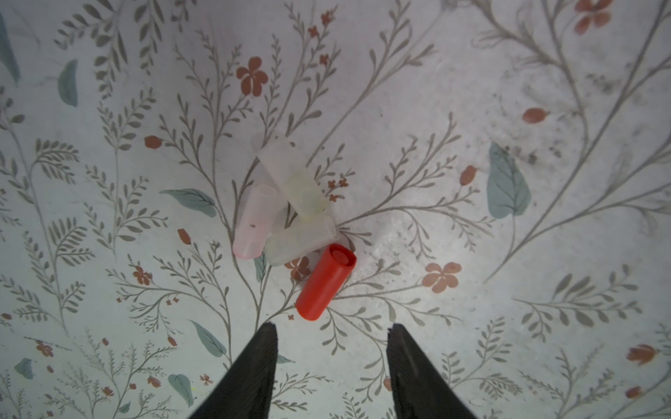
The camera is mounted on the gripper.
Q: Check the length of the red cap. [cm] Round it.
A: ~4 centimetres
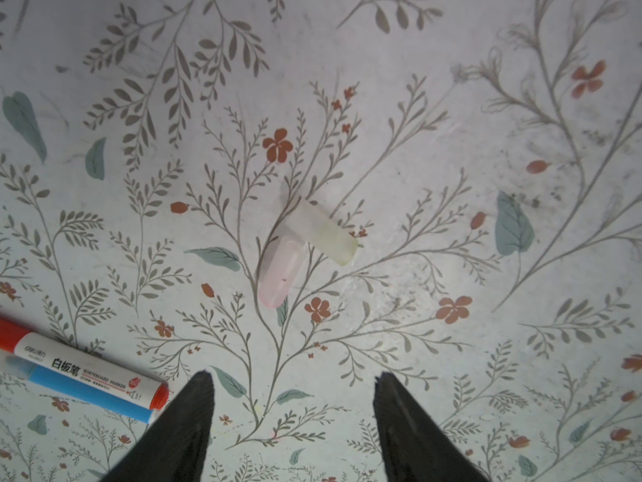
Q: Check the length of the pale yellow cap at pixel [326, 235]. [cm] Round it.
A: ~4 centimetres
